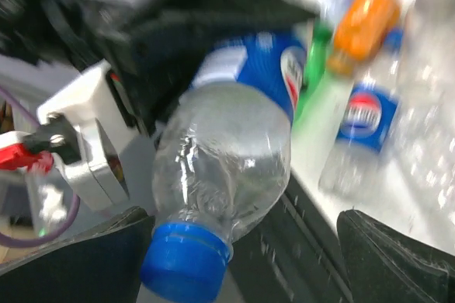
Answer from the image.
### Suppose a cable pulls the orange bottle @ column 370, row 19 and the blue cap @ column 188, row 255 toward the lens at the same speed. Does the orange bottle @ column 370, row 19 arrive first?
no

### If the orange bottle @ column 370, row 19 were exchanged with the blue cap @ column 188, row 255, would the orange bottle @ column 370, row 19 have to travel leftward in the camera's view?
yes

### If an editor dragged the two together until they overlapped, respecting occlusion by depth, which of the blue cap @ column 188, row 255 or the orange bottle @ column 370, row 19 would stay fully visible?
the blue cap

### If columns are counted from the image's right edge, is the blue cap @ column 188, row 255's column number minus the orange bottle @ column 370, row 19's negative or positive?
positive

